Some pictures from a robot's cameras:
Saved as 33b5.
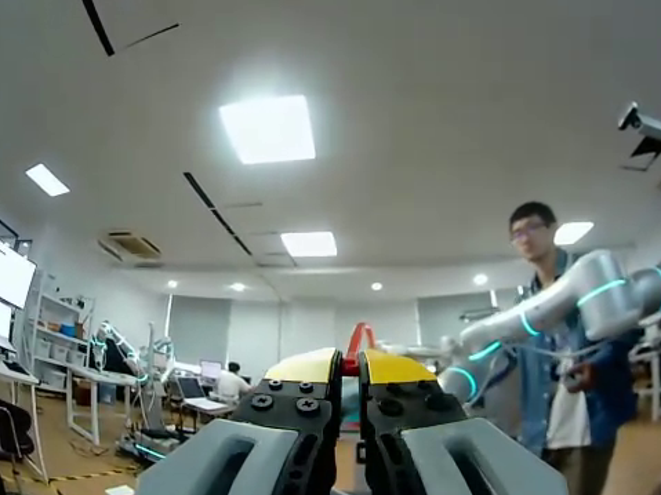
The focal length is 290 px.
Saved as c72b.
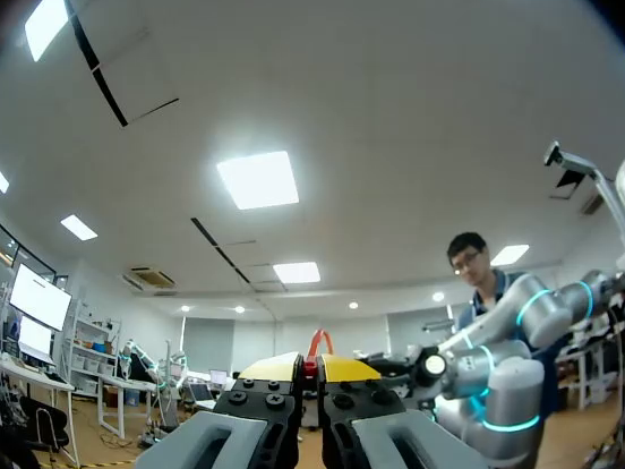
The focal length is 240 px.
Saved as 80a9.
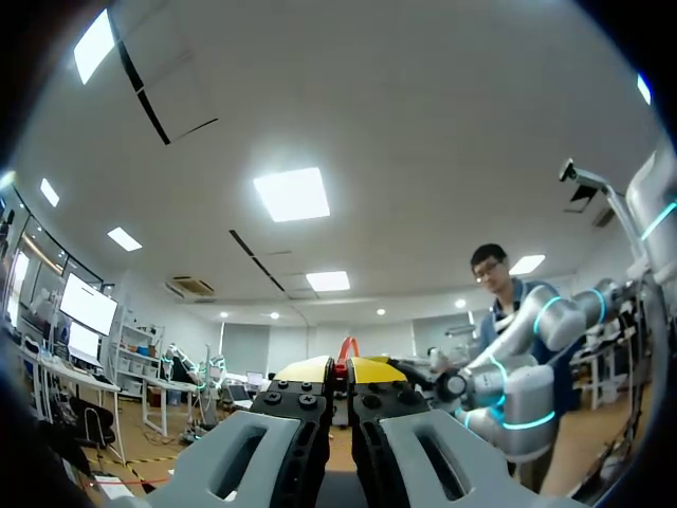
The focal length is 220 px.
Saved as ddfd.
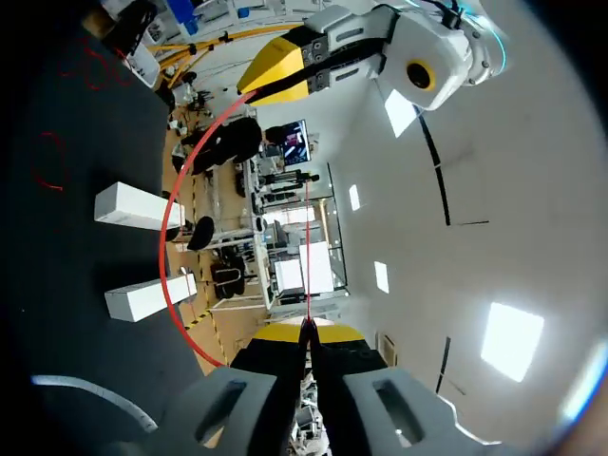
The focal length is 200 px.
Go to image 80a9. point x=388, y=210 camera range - 2.2 m
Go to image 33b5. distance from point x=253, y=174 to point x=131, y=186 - 1.4 m
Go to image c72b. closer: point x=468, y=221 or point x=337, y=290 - point x=468, y=221
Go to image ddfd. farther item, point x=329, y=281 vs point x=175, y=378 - point x=329, y=281
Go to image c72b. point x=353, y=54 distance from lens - 1.1 m
